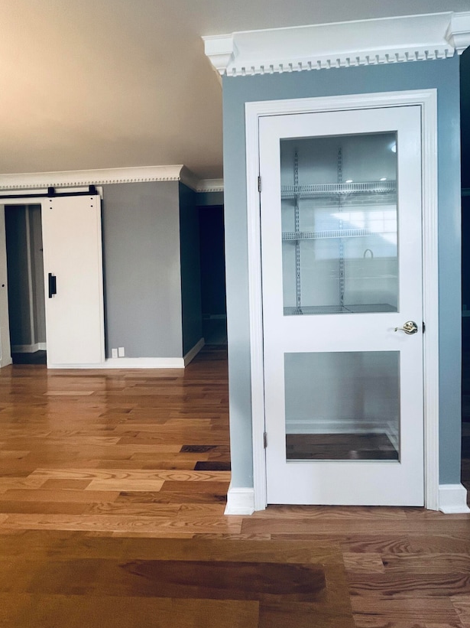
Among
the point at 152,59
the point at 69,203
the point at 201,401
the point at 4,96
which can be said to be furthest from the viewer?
the point at 69,203

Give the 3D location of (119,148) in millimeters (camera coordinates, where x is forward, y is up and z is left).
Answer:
(4465, 1587, 1104)

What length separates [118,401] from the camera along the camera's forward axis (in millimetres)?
4327

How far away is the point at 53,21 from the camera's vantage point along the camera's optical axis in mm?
2103

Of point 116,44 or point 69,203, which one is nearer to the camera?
point 116,44

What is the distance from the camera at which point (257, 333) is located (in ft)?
7.63

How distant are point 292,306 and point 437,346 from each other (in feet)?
2.39

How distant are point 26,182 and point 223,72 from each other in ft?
13.7

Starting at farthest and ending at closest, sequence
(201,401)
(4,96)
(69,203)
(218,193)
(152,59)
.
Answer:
(218,193) → (69,203) → (201,401) → (4,96) → (152,59)

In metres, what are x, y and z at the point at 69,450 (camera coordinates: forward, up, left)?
(3.19, -0.93, 1.13)

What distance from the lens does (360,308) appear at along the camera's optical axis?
2.33 meters

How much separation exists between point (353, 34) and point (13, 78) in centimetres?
194

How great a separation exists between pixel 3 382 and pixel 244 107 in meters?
4.25

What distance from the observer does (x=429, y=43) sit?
2.15 meters

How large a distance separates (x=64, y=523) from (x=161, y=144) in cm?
336

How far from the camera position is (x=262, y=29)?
2160mm

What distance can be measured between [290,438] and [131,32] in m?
2.13

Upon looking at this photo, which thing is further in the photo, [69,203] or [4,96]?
[69,203]

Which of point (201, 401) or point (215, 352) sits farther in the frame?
point (215, 352)

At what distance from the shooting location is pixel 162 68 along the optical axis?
263 centimetres

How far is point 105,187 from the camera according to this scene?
5.57 metres

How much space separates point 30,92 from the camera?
296cm

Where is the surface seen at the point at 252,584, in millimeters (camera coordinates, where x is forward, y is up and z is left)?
(1788, -1034, -68)
